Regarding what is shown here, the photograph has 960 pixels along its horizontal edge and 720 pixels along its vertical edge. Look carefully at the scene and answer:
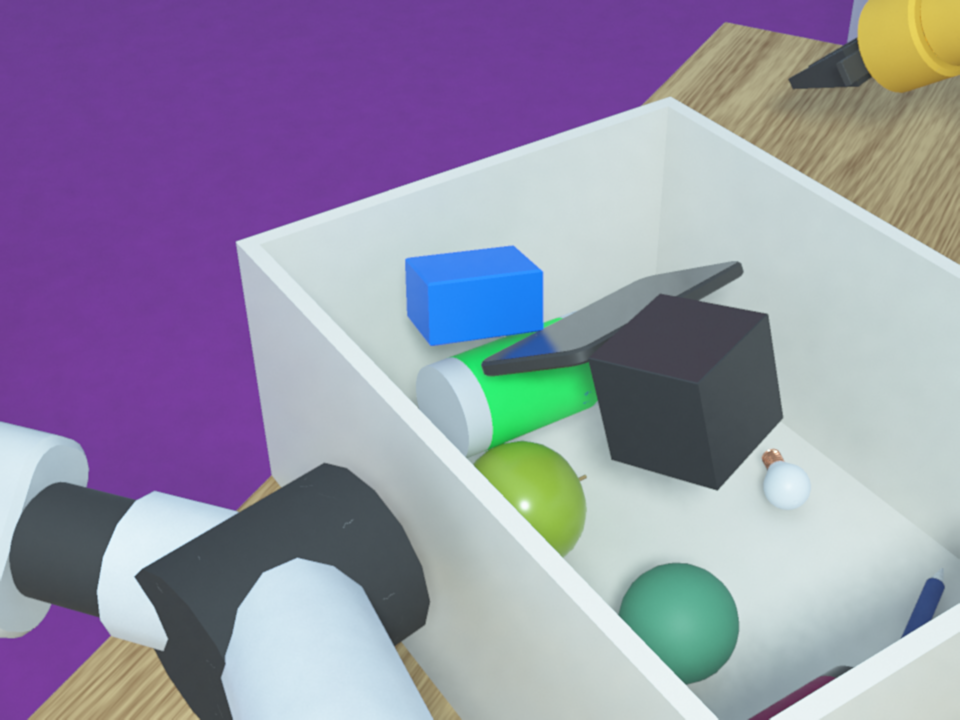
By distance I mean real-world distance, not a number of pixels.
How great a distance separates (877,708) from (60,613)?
1660mm

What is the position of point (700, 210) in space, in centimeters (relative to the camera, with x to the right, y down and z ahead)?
(13.9, -9.5, 84.1)

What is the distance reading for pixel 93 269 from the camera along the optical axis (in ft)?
8.74

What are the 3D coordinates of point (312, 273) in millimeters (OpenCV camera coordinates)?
(-94, -48, 744)

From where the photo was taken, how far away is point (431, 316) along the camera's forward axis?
0.70 m

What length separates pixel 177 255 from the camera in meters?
2.70

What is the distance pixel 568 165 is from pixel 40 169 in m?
2.44

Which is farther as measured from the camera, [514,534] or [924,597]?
[924,597]

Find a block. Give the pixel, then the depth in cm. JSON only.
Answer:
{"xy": [474, 294], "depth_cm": 70.2}

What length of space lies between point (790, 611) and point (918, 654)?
23.8 centimetres

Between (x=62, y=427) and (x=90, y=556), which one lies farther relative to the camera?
(x=62, y=427)

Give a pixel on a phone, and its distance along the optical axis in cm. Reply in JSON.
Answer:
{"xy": [604, 320], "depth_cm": 69.4}

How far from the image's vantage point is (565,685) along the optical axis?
545 mm

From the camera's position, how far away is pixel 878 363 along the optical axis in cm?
75.0

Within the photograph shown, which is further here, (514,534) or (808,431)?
(808,431)

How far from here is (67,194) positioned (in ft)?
9.52

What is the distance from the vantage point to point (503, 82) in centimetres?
329.6

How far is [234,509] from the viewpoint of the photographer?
83.09 inches

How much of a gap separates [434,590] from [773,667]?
7.41 inches
